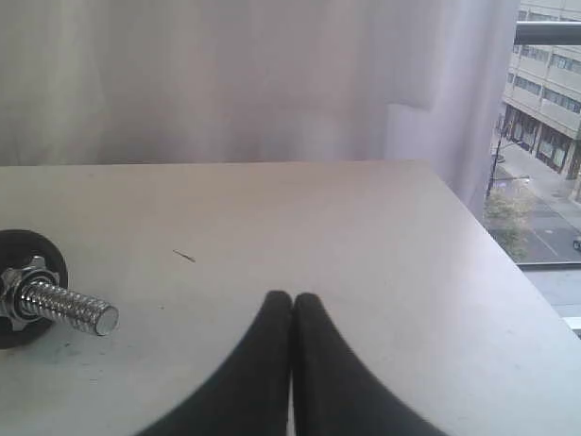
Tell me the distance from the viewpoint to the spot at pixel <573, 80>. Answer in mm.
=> 2101 mm
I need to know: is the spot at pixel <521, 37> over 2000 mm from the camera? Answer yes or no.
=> no
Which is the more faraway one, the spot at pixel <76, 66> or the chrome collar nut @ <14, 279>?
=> the spot at pixel <76, 66>
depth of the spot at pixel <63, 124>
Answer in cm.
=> 76.7 cm
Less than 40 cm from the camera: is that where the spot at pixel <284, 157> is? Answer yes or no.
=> no
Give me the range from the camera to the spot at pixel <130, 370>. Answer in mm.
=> 361 mm
